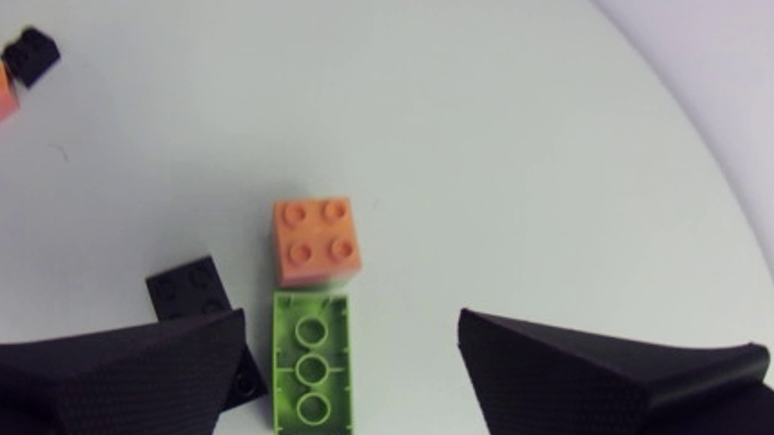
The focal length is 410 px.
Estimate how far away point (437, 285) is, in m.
0.21
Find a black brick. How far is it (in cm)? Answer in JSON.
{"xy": [196, 292], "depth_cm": 15.9}
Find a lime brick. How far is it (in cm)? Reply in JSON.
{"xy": [310, 365], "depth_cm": 15.8}
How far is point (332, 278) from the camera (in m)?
0.17
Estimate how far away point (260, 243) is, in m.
0.19
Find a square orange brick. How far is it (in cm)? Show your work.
Pixel: (316, 240)
Endpoints: (310, 199), (321, 284)
Span in the image = sqrt((321 - 310)**2 + (284 - 199)**2) = 86 px
Actual span ~ 3.4 cm
Distance = focal length * actual span / span in the image = 410 * 3.4 / 86 = 16.2 cm
